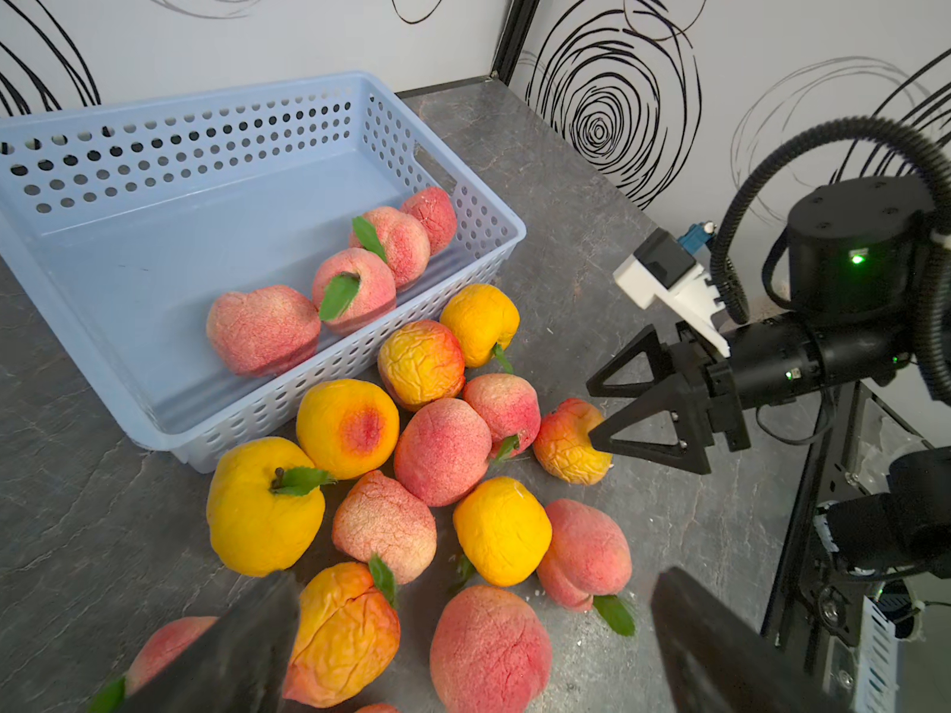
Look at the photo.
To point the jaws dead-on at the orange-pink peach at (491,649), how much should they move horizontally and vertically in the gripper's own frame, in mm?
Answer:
To center the orange-pink peach at (491,649) on the tool axis, the gripper moves 10 mm right and 147 mm down.
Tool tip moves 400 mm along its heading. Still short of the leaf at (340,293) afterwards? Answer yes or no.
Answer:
No.
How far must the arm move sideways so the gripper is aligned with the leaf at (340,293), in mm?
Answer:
98 mm left or so.
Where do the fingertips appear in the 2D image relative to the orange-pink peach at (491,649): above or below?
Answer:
In the 2D image, the fingertips are above the orange-pink peach at (491,649).
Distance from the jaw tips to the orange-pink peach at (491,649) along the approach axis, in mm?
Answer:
About 68 mm along the axis.
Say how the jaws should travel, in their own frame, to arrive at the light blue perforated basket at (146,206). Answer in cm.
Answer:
You'd move 29.1 cm left, 4.2 cm up and 31.4 cm forward.
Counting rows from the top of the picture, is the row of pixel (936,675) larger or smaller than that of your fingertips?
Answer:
The row number is larger for pixel (936,675).
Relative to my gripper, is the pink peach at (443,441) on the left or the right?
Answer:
Easy: left.
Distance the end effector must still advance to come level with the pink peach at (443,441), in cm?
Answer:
15.7 cm more.
